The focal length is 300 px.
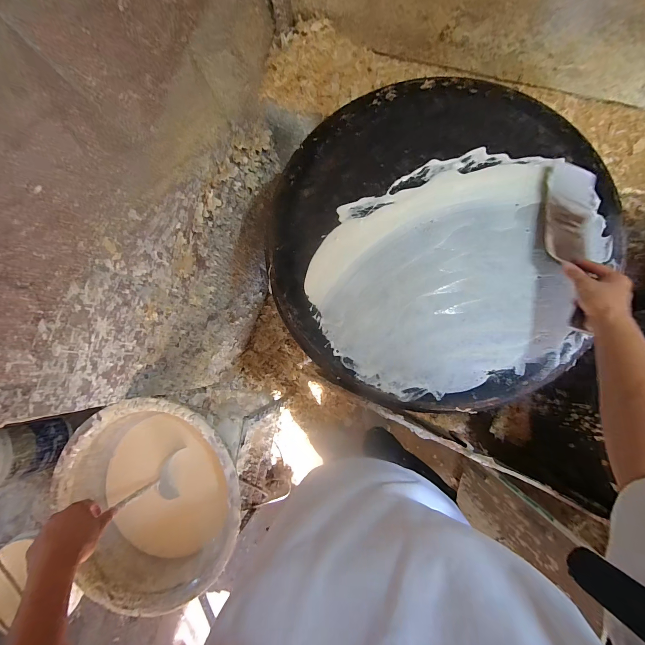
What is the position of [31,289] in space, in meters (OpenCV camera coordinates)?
(-0.390, -0.044, 0.401)

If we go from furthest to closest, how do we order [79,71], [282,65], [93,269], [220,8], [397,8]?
[282,65] → [397,8] → [220,8] → [93,269] → [79,71]

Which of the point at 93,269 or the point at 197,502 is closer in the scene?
the point at 93,269

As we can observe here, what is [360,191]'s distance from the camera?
0.567 meters

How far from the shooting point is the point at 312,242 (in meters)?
0.562

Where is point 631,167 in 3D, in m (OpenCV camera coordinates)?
(0.667, -0.335, 0.646)

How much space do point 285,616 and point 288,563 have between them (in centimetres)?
4.4

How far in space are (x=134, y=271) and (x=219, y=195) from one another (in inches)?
11.15

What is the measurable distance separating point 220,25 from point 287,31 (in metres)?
0.211

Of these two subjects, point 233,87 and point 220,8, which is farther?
point 233,87

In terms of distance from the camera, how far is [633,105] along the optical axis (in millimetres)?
631

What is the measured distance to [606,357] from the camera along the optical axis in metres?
0.371

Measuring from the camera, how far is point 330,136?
59.0 cm

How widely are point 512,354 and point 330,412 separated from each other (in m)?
0.856

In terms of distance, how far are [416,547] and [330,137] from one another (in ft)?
2.130

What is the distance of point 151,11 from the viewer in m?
0.431

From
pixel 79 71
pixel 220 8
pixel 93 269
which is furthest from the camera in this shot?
pixel 220 8

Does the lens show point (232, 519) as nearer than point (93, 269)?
No

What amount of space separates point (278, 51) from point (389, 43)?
0.260 meters

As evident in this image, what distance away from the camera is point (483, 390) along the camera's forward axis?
51.5 cm

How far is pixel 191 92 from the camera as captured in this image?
54.5 cm

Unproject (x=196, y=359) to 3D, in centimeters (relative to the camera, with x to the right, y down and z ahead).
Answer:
(-37.4, 11.0, 88.7)

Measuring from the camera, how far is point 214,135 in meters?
0.634
